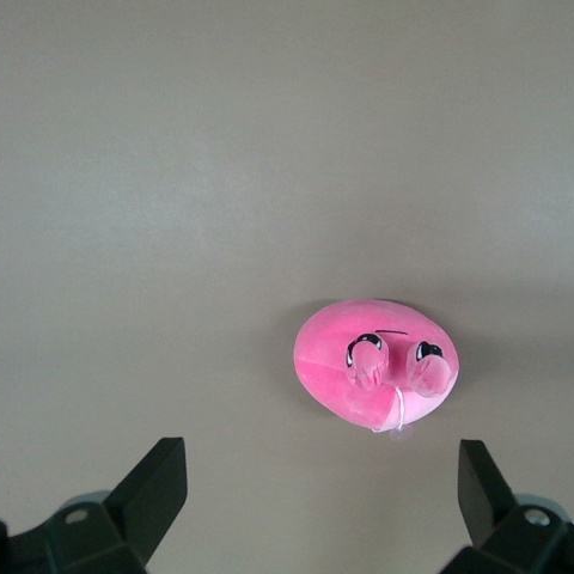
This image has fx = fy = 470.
> Distance of the toy near (376, 361) from the gripper fingertips?
1) 28 centimeters
2) 19 centimeters
3) 12 centimeters
4) 8 centimeters
1)
